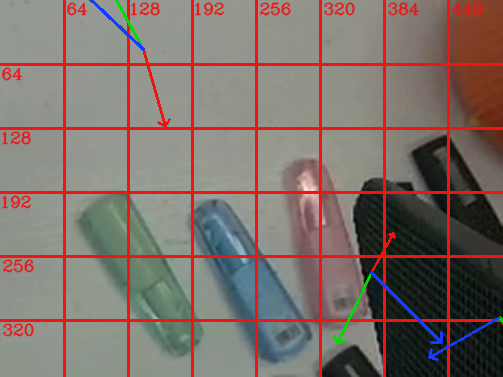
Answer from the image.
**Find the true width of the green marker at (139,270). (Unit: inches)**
1.0 in

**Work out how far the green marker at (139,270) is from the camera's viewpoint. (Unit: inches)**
15.9 in

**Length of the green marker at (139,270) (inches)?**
3.4 in

